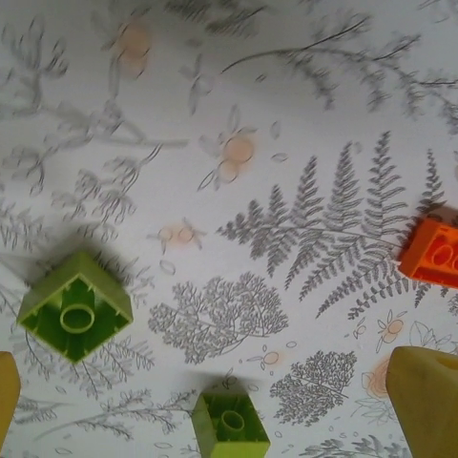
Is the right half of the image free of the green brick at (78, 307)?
Yes
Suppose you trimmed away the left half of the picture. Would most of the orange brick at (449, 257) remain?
Yes
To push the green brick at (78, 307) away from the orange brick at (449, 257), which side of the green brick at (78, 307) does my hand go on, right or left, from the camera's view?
Right
